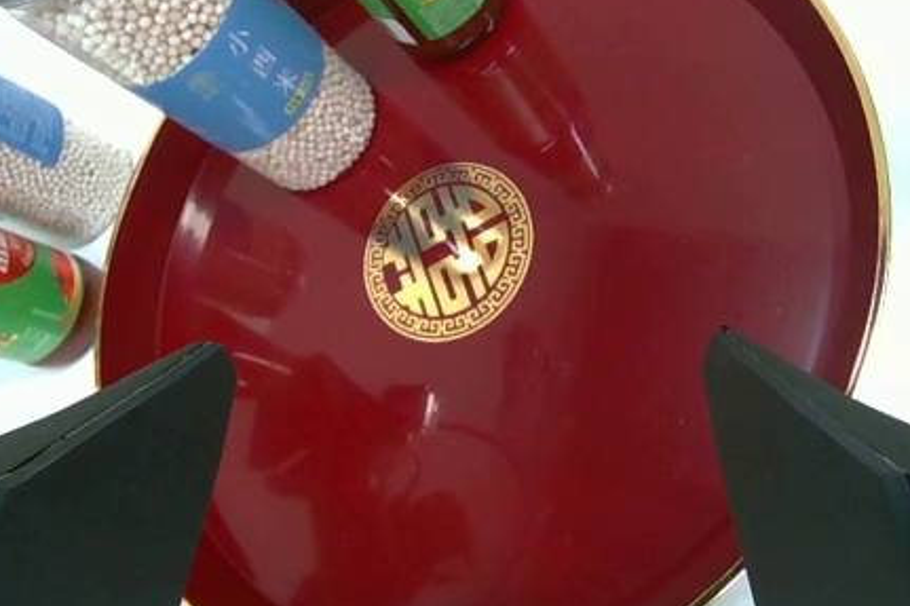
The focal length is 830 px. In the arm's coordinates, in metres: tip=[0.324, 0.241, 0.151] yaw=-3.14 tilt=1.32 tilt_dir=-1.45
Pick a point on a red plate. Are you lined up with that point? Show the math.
Red plate: pixel (744, 117)
Going straight down, the gripper lands at: (652, 464)
Error right in the picture ≈ 0.043 m
Error up in the picture ≈ 0.109 m
Picture right, in the arm's axes = (cos(yaw), sin(yaw)) = (cos(-3.14), sin(-3.14)) = (-1.000, -0.002)
Picture up, in the arm's axes = (-sin(yaw), cos(yaw)) = (0.002, -1.000)
Move = error right × picture right + error up × picture up = 0.043 × (-1.000, -0.002) + 0.109 × (0.002, -1.000) = (-0.043, -0.109) m
New position = tip + move = (0.324, 0.241) + (-0.043, -0.109) = (0.281, 0.132) m
Distance to move = √((-0.043)² + (-0.109)²) = 0.117 m
Lined up (within 0.02 m)? 0.117 ≥ 0.02, so no
